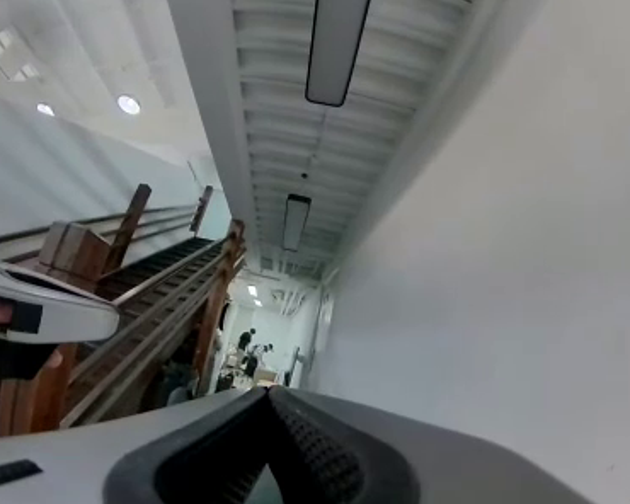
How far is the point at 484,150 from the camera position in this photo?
0.780 m

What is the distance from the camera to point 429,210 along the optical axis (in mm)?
1132

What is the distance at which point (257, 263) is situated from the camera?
3.706 m

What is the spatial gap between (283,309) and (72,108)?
12.345 ft

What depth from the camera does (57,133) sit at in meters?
1.399

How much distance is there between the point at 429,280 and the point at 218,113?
1.491 m

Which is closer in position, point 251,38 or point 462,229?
point 462,229

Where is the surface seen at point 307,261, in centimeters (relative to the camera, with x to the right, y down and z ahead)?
(-10.5, 13.3, 364.2)

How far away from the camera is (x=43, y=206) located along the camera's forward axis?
1460 millimetres

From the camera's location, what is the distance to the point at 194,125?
8.235ft

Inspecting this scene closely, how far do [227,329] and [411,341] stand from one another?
2.930 meters

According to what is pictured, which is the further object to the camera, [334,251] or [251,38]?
[334,251]

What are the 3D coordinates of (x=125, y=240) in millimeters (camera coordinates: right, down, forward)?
(-2368, -168, 2672)

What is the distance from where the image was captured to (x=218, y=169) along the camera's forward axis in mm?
1964

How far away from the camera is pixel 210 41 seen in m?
0.979

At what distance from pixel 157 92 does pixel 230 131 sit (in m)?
1.218

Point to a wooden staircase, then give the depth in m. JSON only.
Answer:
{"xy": [154, 281], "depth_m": 1.247}

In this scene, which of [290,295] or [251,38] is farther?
[290,295]
